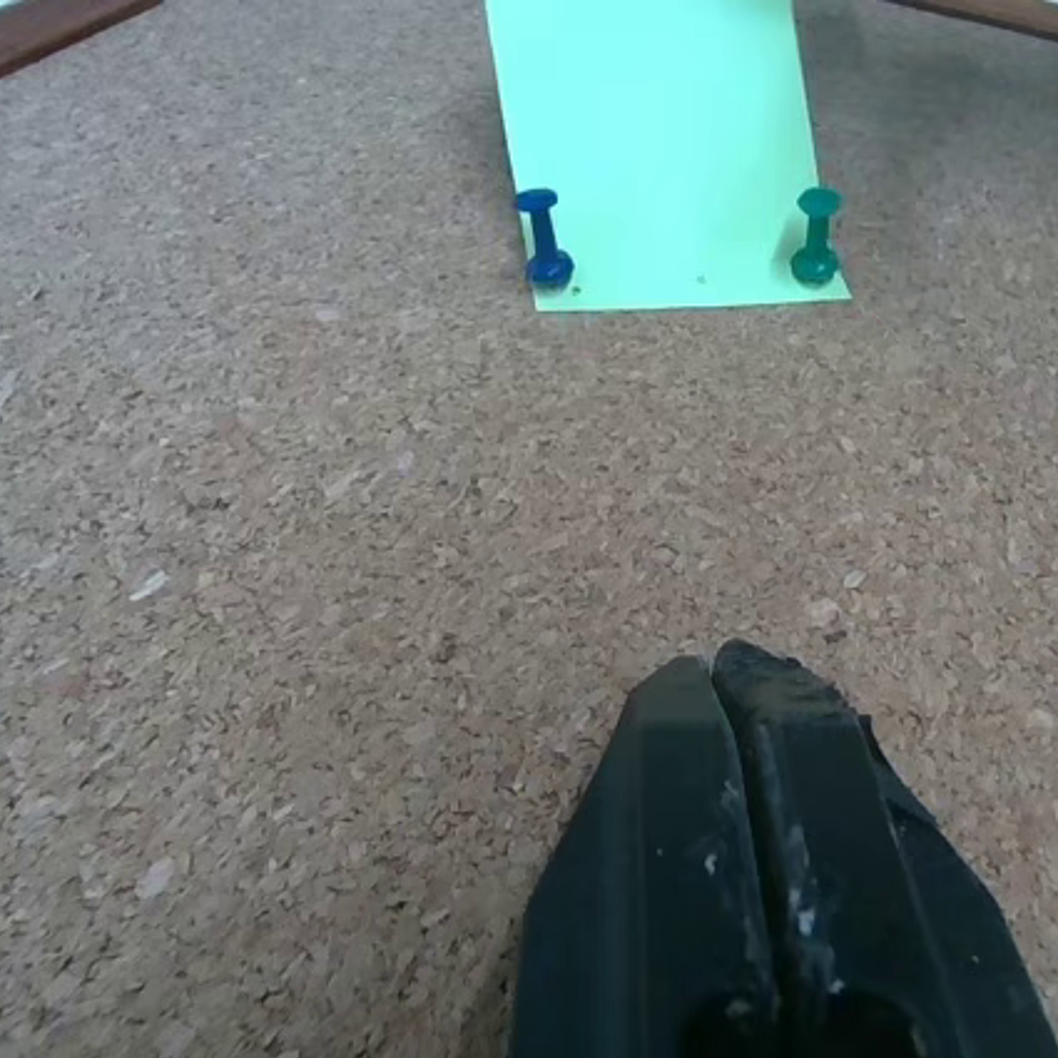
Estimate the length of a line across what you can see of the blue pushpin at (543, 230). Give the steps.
Real size ~ 1.5 cm
Edge pixels: (538, 190), (552, 289)
Size in the image = sqrt((552 - 538)**2 + (289 - 190)**2) = 100 px
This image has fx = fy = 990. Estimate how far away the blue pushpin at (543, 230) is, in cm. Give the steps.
Depth = focal length * real size / size in the image = 990 * 1.5 / 100 = 14.8 cm
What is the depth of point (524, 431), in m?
0.134
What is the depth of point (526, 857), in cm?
9.6
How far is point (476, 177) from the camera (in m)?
0.175
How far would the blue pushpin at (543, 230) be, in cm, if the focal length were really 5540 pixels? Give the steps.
Depth = focal length * real size / size in the image = 5540 * 1.5 / 100 = 83.1 cm
